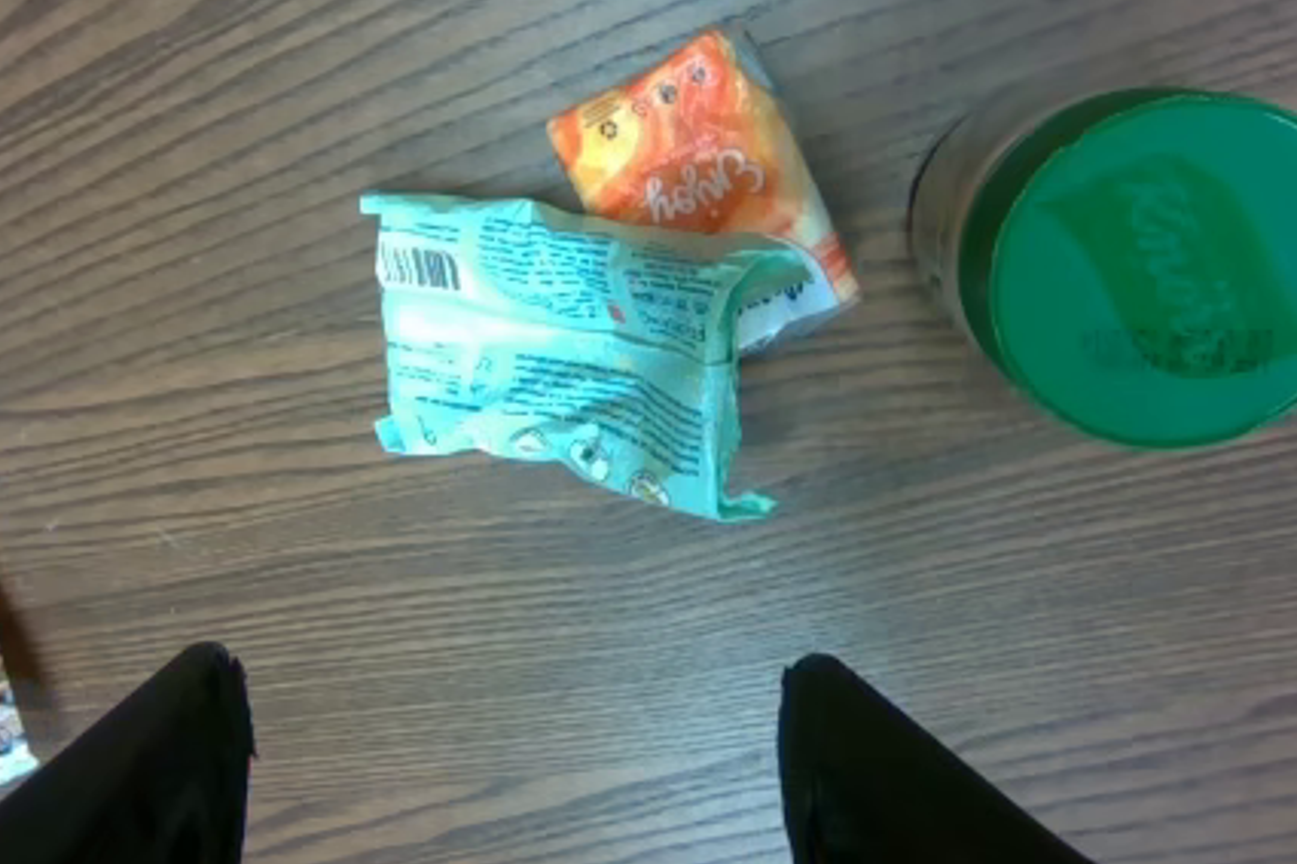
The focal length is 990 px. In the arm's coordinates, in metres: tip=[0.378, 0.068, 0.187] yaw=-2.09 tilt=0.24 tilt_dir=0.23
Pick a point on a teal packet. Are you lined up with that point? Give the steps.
Teal packet: pixel (563, 349)
Spot straight below the gripper: (642, 327)
Error right in the picture ≈ -0.021 m
Error up in the picture ≈ -0.008 m
Picture right, in the arm's axes = (cos(yaw), sin(yaw)) = (cos(-2.09), sin(-2.09)) = (-0.496, -0.868)
Picture up, in the arm's axes = (-sin(yaw), cos(yaw)) = (0.868, -0.496)
Move = error right × picture right + error up × picture up = -0.021 × (-0.496, -0.868) + (-0.008) × (0.868, -0.496) = (0.003, 0.022) m
New position = tip + move = (0.378, 0.068) + (0.003, 0.022) = (0.381, 0.090) m
Distance to move = √(0.003² + 0.022²) = 0.022 m
Lined up (within 0.02 m)? 0.022 ≥ 0.02, so no
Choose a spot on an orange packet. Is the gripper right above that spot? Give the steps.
Orange packet: pixel (685, 157)
Spot straight below the gripper: (642, 327)
Error right in the picture ≈ 0.008 m
Error up in the picture ≈ 0.039 m
Picture right, in the arm's axes = (cos(yaw), sin(yaw)) = (cos(-2.09), sin(-2.09)) = (-0.496, -0.868)
Picture up, in the arm's axes = (-sin(yaw), cos(yaw)) = (0.868, -0.496)
Move = error right × picture right + error up × picture up = 0.008 × (-0.496, -0.868) + 0.039 × (0.868, -0.496) = (0.030, -0.026) m
New position = tip + move = (0.378, 0.068) + (0.030, -0.026) = (0.408, 0.042) m
Distance to move = √(0.030² + (-0.026)²) = 0.040 m
Lined up (within 0.02 m)? 0.040 ≥ 0.02, so no
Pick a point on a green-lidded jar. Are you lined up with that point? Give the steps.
Green-lidded jar: pixel (1152, 261)
Spot straight below the gripper: (642, 327)
Error right in the picture ≈ 0.094 m
Error up in the picture ≈ 0.026 m
Picture right, in the arm's axes = (cos(yaw), sin(yaw)) = (cos(-2.09), sin(-2.09)) = (-0.496, -0.868)
Picture up, in the arm's axes = (-sin(yaw), cos(yaw)) = (0.868, -0.496)
Move = error right × picture right + error up × picture up = 0.094 × (-0.496, -0.868) + 0.026 × (0.868, -0.496) = (-0.024, -0.094) m
New position = tip + move = (0.378, 0.068) + (-0.024, -0.094) = (0.354, -0.026) m
Distance to move = √((-0.024)² + (-0.094)²) = 0.097 m
Lined up (within 0.02 m)? 0.097 ≥ 0.02, so no
